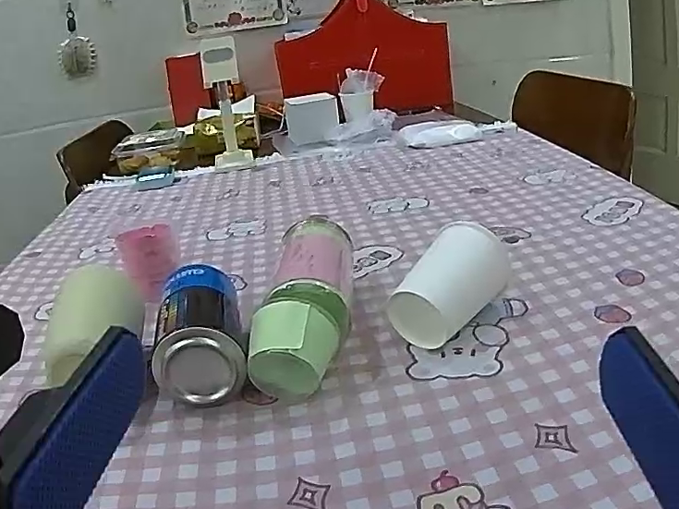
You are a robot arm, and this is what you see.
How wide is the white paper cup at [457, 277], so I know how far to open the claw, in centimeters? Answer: 5.9 cm
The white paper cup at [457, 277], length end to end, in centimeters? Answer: 10.5 cm
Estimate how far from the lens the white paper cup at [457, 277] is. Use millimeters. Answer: 407 mm
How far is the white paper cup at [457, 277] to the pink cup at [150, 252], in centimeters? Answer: 28.8 cm
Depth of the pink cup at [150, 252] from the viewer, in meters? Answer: 0.506 m
